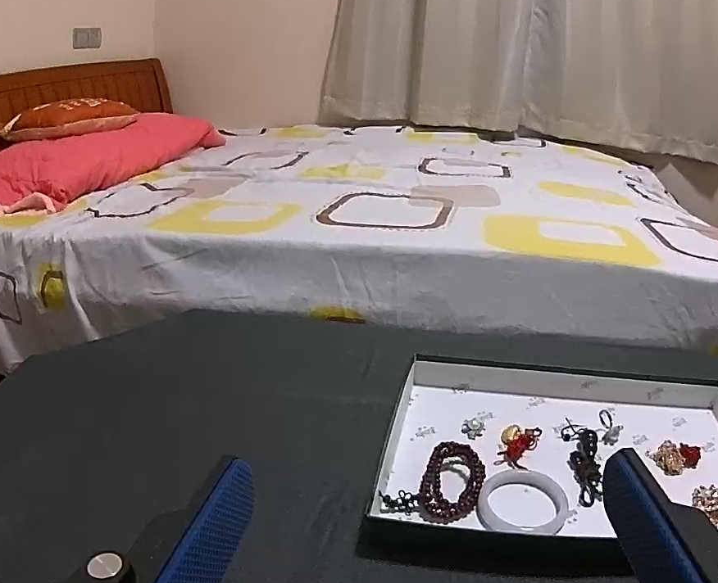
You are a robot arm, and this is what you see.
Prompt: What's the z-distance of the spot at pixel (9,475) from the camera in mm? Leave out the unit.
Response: 367

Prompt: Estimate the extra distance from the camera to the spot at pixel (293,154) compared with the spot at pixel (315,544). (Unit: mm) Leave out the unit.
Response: 1127

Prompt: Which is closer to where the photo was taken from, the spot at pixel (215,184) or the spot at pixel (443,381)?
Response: spot at pixel (443,381)

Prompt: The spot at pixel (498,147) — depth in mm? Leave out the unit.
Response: 1673

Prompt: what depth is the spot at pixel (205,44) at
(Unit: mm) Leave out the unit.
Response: 2034

